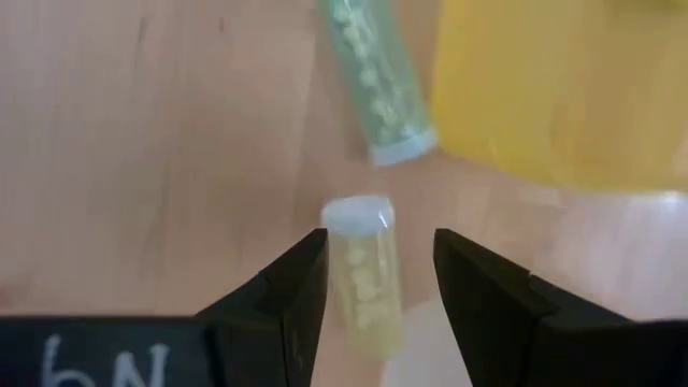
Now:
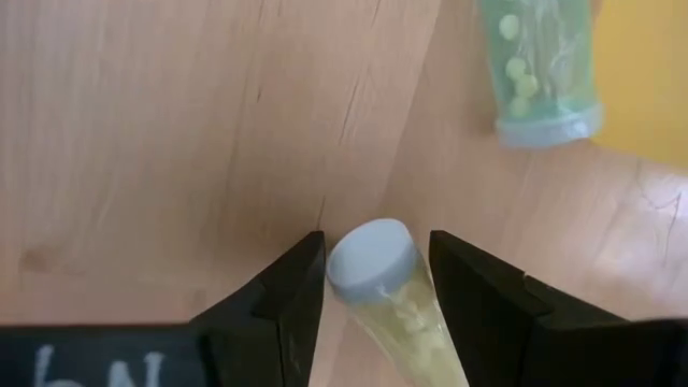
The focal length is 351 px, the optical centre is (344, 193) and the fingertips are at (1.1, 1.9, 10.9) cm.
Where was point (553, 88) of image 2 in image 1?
[400, 118]
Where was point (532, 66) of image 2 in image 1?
[386, 104]
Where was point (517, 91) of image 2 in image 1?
[385, 122]
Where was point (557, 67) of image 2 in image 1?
[398, 103]
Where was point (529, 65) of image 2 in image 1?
[384, 103]
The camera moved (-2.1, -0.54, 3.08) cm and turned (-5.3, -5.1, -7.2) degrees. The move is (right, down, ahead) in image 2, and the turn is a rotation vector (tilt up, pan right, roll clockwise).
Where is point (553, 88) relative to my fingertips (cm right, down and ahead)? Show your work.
In image 1: (400, 118)
Lens distortion: small
With the camera's turn undone = (400, 118) rotated by (5.3, 5.1, 7.2) degrees = (446, 92)
Disparity in x = 446 - 553 = -107 px
Pixels from centre = 446 - 344 = 102 px
Depth = (focal length * move right - pixels from centre * move ahead) / disparity = (351 * (-2.1) - 102 * 3.08) / (-107) = (-737.1 - 314.16) / (-107) = -1051.26 / (-107) = 9.8 cm
Right of the camera = (x - centre x) * depth / focal length = (553 - 344) * 9.8 / 351 = 5.8 cm
Down from the camera = (y - centre y) * depth / focal length = (88 - 193) * 9.8 / 351 = -2.9 cm
Offset = (right, down, depth) - fingertips = (5.8, -2.9, 9.8) - (1.1, 1.9, 10.9) = (4.7, -4.8, -1.1) cm
Is that point where the fingertips would close? no
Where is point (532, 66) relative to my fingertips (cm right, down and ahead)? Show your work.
In image 1: (386, 104)
Lens distortion: small
With the camera's turn undone = (386, 104) rotated by (5.3, 5.1, 7.2) degrees = (433, 75)
Disparity in x = 433 - 532 = -99 px
Pixels from centre = 433 - 344 = 89 px
Depth = (focal length * move right - pixels from centre * move ahead) / disparity = (351 * (-2.1) - 89 * 3.08) / (-99) = (-737.1 - 274.12) / (-99) = -1011.22 / (-99) = 10.2 cm
Right of the camera = (x - centre x) * depth / focal length = (532 - 344) * 10.2 / 351 = 5.5 cm
Down from the camera = (y - centre y) * depth / focal length = (66 - 193) * 10.2 / 351 = -3.7 cm
Offset = (right, down, depth) - fingertips = (5.5, -3.7, 10.2) - (1.1, 1.9, 10.9) = (4.4, -5.6, -0.7) cm
Is that point where the fingertips would close? no
